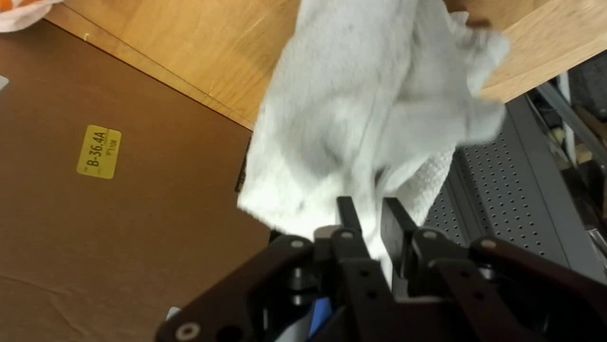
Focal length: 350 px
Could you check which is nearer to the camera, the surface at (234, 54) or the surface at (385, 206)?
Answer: The closer one is the surface at (385, 206).
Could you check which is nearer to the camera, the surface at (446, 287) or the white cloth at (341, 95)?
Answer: The closer one is the surface at (446, 287).
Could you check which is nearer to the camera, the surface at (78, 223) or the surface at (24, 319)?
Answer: The closer one is the surface at (24, 319).
